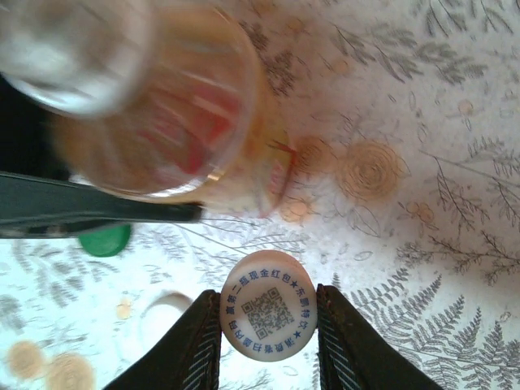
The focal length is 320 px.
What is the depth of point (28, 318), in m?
0.241
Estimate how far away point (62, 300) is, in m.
0.239
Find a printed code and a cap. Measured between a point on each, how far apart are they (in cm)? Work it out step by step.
Printed code: at (268, 313), depth ~ 8.7 cm
Cap: at (268, 296), depth ~ 8.7 cm
Difference across the image ~ 0.4 cm
Depth difference = 8.7 - 8.7 = 0.0 cm
Distance = sqrt(difference across the image**2 + depth difference**2) = sqrt(0.4**2 + 0.0**2) = 0.4 cm
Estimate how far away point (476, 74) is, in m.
0.212
